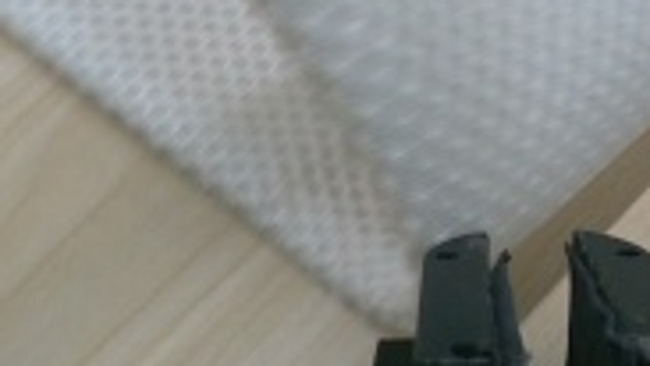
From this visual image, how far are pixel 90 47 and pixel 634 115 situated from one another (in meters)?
0.106

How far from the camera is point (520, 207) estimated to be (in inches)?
4.96

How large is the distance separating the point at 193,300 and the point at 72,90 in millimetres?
50

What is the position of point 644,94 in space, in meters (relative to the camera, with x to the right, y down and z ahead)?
(0.060, -0.017, 0.139)

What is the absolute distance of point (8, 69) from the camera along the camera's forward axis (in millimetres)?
165

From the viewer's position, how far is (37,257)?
14.9 cm

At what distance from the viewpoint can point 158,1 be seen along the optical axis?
165mm

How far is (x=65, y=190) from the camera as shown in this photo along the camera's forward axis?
0.504 feet

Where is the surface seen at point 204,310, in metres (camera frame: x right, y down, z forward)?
(-0.021, 0.023, 0.141)

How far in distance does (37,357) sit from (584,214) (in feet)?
0.326

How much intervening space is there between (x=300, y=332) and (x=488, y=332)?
2.62 inches

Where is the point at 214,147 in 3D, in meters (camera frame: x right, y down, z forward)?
(-0.020, -0.006, 0.152)

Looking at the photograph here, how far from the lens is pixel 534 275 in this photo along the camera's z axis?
0.416 feet

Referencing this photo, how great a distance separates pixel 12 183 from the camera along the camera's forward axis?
0.155 m

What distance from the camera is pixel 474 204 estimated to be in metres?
0.122

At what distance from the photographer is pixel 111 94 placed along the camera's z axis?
0.159m
